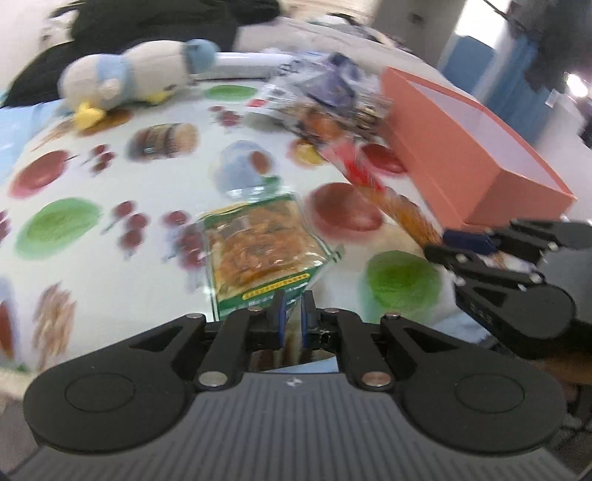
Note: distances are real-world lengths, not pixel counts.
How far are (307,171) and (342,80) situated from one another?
24.0 cm

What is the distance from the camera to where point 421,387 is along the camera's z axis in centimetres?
5.3

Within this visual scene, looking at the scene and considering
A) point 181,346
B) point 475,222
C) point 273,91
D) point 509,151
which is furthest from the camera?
point 509,151

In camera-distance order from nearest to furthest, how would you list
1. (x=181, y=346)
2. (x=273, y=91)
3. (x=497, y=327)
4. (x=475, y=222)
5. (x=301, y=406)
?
(x=301, y=406), (x=181, y=346), (x=497, y=327), (x=475, y=222), (x=273, y=91)

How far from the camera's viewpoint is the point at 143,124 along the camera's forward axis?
0.347 metres

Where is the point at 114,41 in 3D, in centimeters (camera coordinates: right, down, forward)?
(-40.2, -42.6, 40.2)

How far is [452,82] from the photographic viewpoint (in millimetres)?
1506

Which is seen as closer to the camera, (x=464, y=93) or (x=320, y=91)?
(x=320, y=91)

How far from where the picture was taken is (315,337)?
0.099m

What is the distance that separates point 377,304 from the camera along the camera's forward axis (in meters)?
0.233

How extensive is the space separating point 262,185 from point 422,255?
0.643 feet

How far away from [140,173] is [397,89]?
1.395 ft

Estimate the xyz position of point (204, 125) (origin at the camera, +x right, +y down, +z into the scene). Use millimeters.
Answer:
(-135, -158, 372)

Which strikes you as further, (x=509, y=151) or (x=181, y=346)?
(x=509, y=151)

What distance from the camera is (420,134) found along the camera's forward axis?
1.210 ft

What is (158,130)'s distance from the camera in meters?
0.346

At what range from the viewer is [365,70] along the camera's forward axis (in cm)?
71.0

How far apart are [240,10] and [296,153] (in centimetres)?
55.7

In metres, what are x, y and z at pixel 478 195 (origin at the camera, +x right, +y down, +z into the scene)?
(0.212, -0.043, 0.268)

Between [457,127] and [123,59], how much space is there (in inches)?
19.17

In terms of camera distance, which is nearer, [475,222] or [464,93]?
[475,222]

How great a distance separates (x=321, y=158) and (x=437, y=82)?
75.3 centimetres

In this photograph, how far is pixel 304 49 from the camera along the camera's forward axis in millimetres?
564
